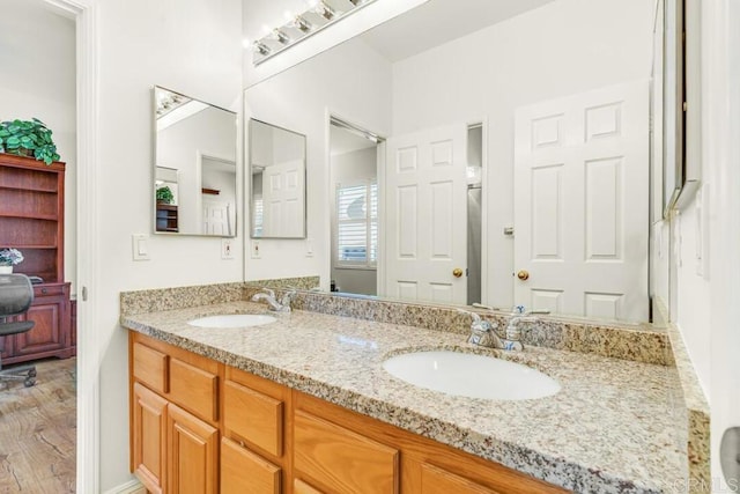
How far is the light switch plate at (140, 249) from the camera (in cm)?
169.7
